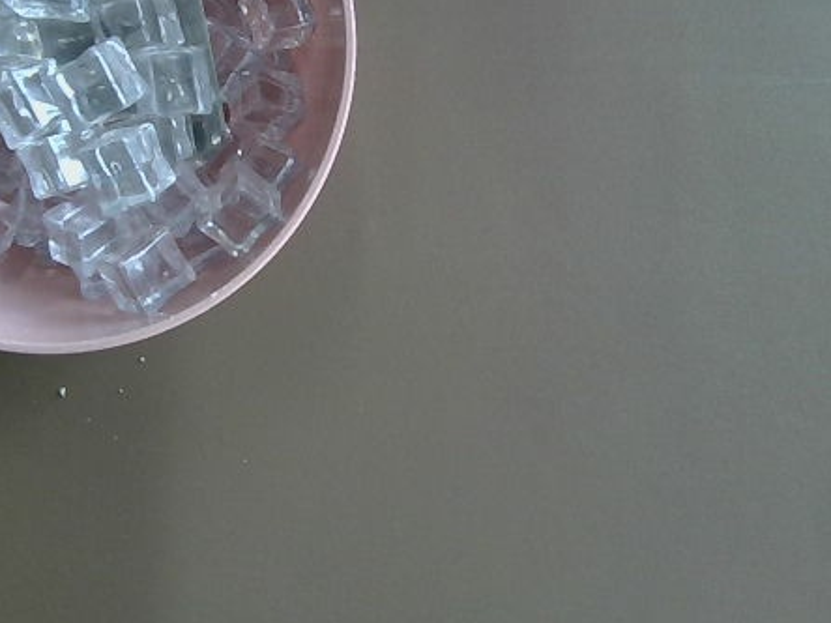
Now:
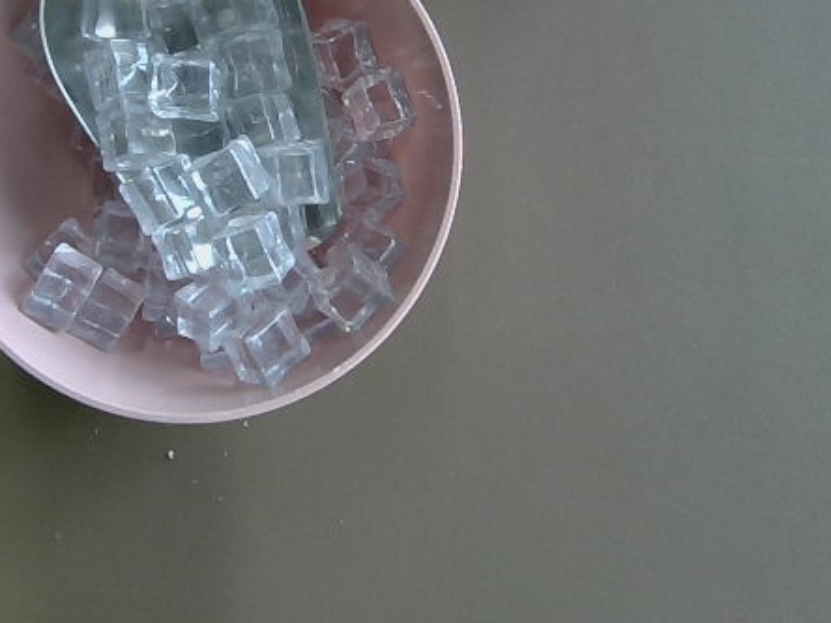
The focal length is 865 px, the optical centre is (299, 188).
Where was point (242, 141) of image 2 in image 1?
[112, 43]
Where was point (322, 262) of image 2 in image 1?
[212, 181]
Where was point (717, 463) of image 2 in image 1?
[640, 398]
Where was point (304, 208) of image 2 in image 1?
[191, 122]
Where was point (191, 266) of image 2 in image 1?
[60, 182]
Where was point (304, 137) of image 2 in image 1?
[187, 42]
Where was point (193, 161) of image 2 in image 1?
[60, 66]
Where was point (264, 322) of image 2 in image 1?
[142, 245]
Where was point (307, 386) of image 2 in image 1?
[183, 312]
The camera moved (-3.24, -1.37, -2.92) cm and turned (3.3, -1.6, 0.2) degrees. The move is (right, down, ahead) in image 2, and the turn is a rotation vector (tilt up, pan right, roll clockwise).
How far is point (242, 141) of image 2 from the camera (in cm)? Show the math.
In image 1: (112, 43)
Lens distortion: small
With the camera's turn undone = (112, 43) rotated by (-3.3, 1.6, -0.2) degrees = (138, 95)
Disparity in x = 138 - 242 = -104 px
Pixels from centre = 138 - 299 = -161 px
Depth = (focal length * move right - pixels from centre * move ahead) / disparity = (865 * (-3.24) - (-161) * (-2.92)) / (-104) = (-2802.6 - 470.12) / (-104) = -3272.72 / (-104) = 31.5 cm
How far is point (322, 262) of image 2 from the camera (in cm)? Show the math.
In image 1: (212, 181)
Lens distortion: small
With the camera's turn undone = (212, 181) rotated by (-3.3, 1.6, -0.2) degrees = (236, 231)
Disparity in x = 236 - 322 = -86 px
Pixels from centre = 236 - 299 = -63 px
Depth = (focal length * move right - pixels from centre * move ahead) / disparity = (865 * (-3.24) - (-63) * (-2.92)) / (-86) = (-2802.6 - 183.96) / (-86) = -2986.56 / (-86) = 34.7 cm
